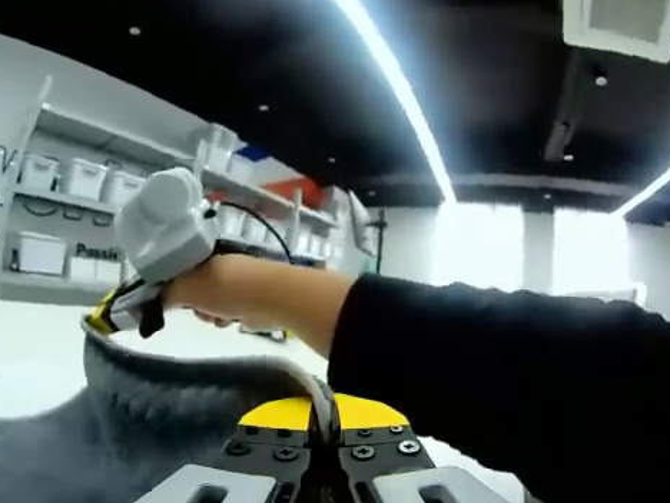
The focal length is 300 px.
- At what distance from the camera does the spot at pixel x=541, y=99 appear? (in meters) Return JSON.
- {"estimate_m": 2.36}
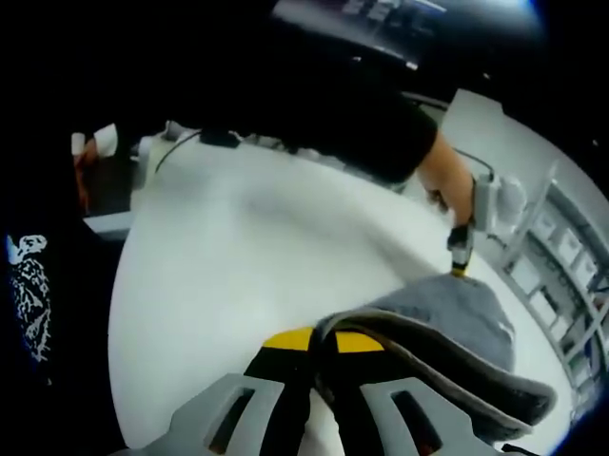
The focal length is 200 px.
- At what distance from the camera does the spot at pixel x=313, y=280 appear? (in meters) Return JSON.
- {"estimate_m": 0.17}
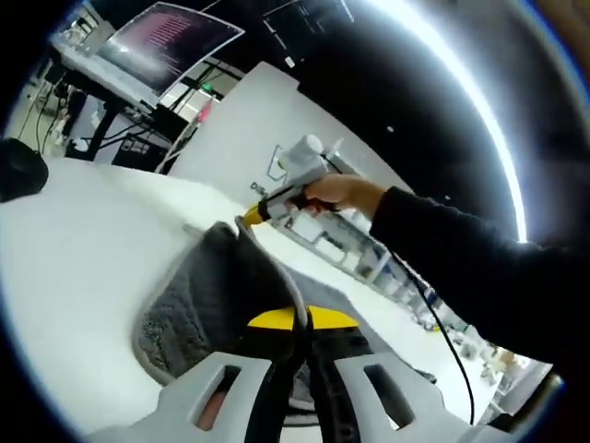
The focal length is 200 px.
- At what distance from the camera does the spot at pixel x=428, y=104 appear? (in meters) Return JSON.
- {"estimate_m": 1.62}
